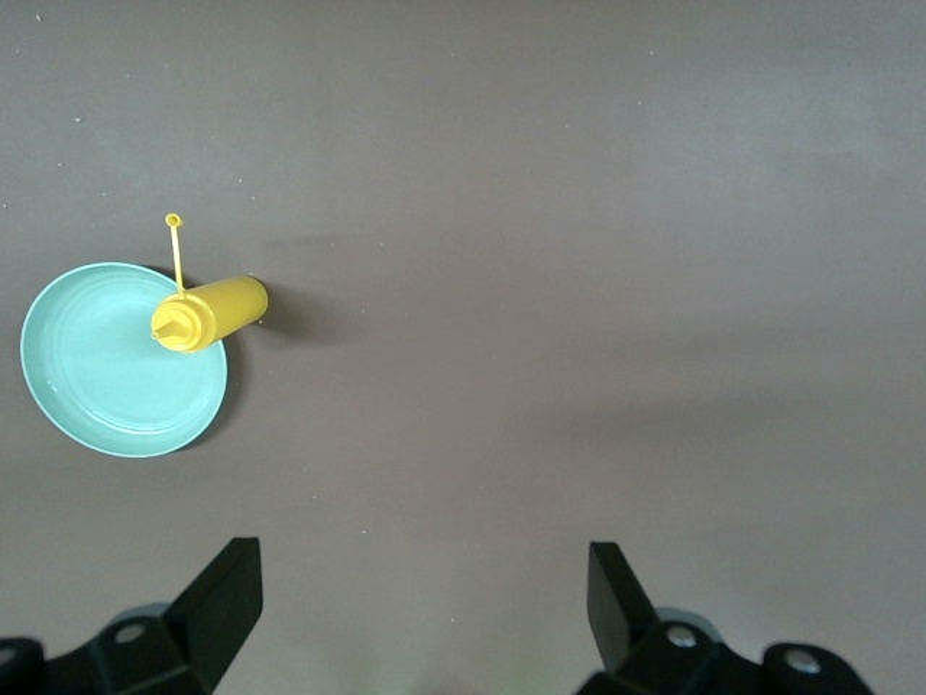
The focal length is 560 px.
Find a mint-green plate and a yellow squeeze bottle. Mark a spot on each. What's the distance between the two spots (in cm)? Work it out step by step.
Mint-green plate: pixel (126, 397), depth ~ 56.8 cm
Yellow squeeze bottle: pixel (197, 317), depth ~ 42.0 cm
Gap across the image ~ 16.2 cm
Depth gap = 56.8 - 42.0 = 14.8 cm
Total distance = sqrt(gap across the image**2 + depth gap**2) = sqrt(16.2**2 + 14.8**2) = 21.9 cm
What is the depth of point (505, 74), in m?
0.52
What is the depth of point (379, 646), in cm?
64.5
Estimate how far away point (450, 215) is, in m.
0.55
